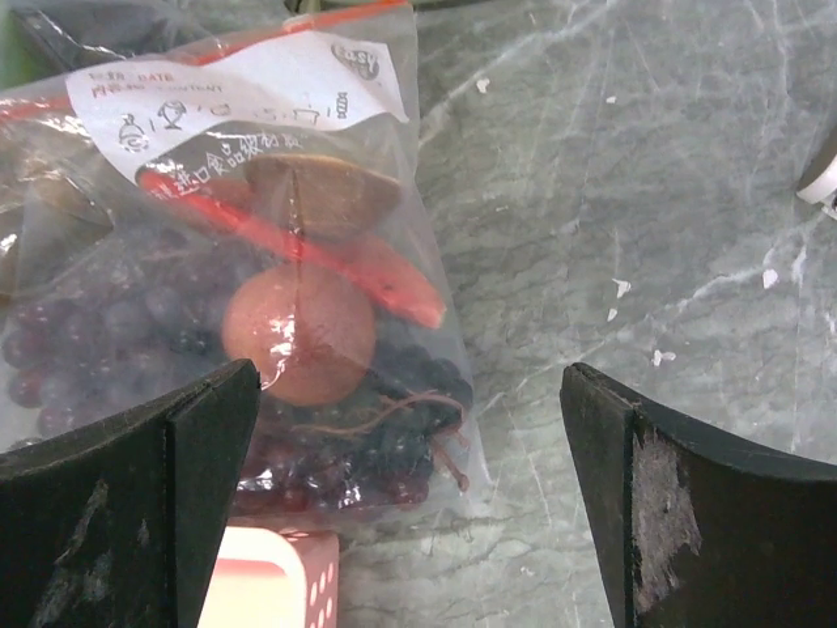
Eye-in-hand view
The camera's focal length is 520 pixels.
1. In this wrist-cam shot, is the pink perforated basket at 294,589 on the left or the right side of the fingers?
left
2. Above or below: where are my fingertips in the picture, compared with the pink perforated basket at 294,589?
above
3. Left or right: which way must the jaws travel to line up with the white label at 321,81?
left
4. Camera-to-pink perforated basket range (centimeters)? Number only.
17.8
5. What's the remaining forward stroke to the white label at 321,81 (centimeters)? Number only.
12.8
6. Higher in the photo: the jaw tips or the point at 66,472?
the jaw tips
